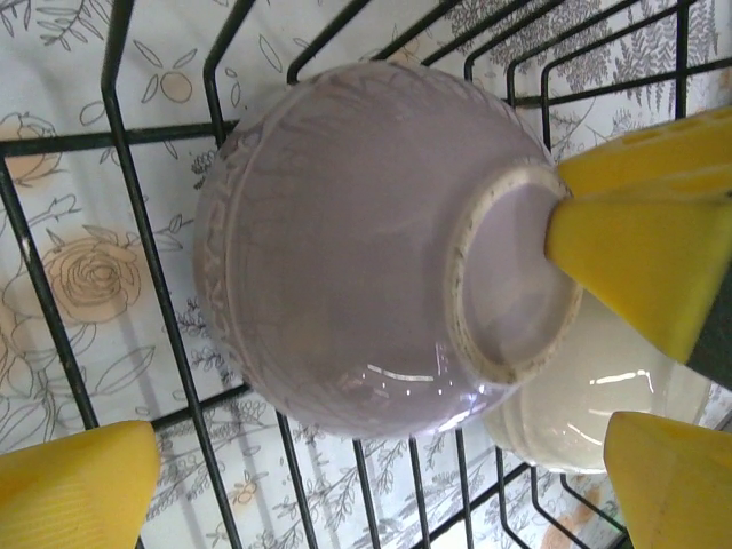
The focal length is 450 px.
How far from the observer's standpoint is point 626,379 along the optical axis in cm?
16.1

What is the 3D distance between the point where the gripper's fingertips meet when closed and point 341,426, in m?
0.02

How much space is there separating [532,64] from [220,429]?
0.746 ft

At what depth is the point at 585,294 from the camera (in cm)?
16.4

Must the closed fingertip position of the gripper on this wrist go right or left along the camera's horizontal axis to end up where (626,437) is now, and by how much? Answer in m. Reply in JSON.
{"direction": "right", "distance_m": 0.048}

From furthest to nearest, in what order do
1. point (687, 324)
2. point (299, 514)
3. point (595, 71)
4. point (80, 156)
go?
point (595, 71), point (299, 514), point (80, 156), point (687, 324)

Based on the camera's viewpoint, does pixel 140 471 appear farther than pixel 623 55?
No

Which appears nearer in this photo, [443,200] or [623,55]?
[443,200]

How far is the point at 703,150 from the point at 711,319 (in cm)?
6.3

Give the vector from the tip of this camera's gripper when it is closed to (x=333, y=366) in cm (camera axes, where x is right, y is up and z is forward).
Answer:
(-1.0, 1.4, 0.6)

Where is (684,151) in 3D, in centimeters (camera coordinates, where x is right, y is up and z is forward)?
(8.8, 3.5, 12.4)

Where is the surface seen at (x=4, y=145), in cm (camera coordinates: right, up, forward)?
(-9.8, 3.5, 11.8)

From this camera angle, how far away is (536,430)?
0.563 ft

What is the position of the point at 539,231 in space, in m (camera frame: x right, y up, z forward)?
(0.041, 0.010, 0.106)

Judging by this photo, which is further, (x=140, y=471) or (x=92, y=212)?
(x=92, y=212)

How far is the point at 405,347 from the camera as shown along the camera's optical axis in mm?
97

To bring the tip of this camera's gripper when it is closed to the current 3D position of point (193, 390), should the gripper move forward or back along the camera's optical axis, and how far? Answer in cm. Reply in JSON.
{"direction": "forward", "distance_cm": 5.7}

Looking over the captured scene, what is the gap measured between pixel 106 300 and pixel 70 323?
0.038ft

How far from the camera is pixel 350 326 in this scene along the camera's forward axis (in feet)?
0.32

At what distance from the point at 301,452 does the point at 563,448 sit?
0.10m

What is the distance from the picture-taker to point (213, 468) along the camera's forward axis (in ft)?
0.52

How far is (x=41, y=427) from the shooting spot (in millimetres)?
132

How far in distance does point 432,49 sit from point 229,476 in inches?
7.64

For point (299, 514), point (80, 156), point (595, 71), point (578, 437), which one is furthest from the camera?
point (595, 71)

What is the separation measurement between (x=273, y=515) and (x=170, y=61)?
0.17 meters

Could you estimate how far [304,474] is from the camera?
18.6 centimetres

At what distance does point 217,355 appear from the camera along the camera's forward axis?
15.9 centimetres
